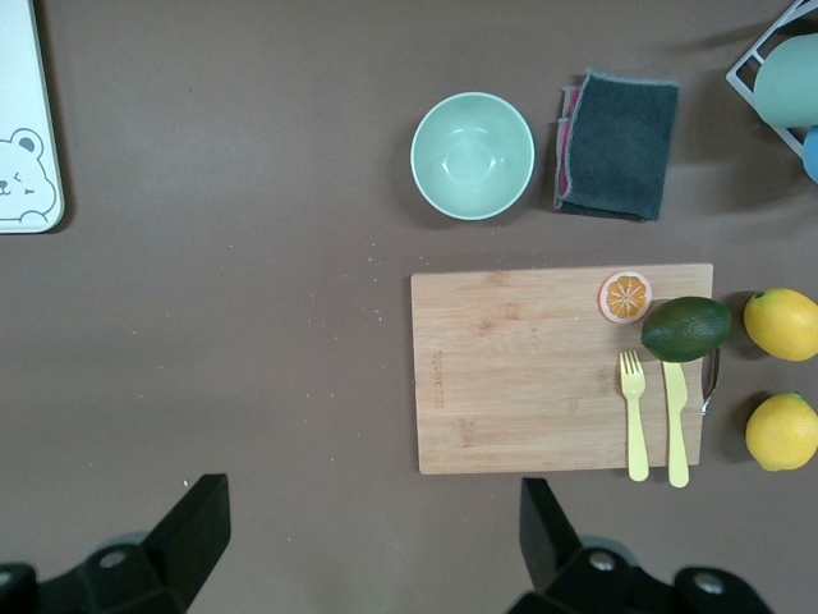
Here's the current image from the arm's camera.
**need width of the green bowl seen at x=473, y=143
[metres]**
roughly 0.120m

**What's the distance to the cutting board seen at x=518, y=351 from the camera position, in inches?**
roughly 21.9in

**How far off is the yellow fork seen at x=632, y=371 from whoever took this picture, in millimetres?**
roughly 548mm

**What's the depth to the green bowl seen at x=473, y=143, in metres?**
roughly 0.513m

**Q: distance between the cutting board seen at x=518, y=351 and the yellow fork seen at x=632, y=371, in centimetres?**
roughly 12.8cm

